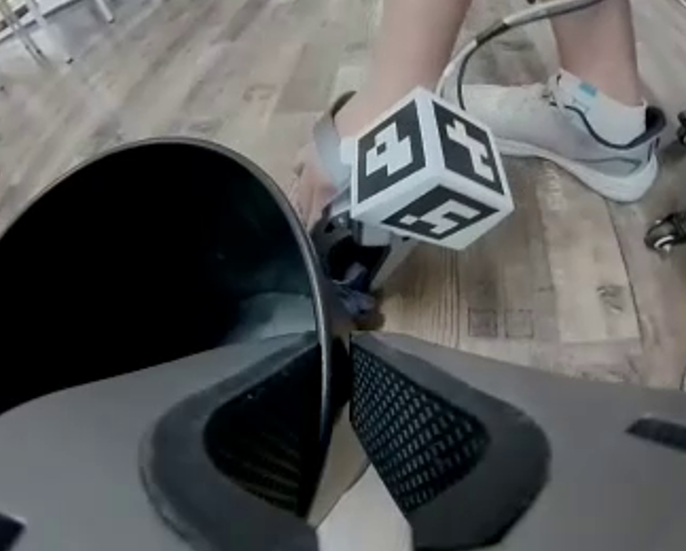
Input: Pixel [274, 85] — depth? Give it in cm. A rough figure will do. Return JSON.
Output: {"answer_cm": 54}
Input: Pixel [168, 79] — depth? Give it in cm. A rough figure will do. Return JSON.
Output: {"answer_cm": 64}
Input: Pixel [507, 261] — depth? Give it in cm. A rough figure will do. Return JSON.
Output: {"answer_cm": 35}
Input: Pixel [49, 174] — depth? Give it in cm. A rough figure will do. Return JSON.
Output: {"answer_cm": 58}
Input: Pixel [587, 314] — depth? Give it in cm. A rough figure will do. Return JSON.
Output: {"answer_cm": 31}
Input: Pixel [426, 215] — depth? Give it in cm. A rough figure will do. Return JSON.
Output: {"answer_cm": 18}
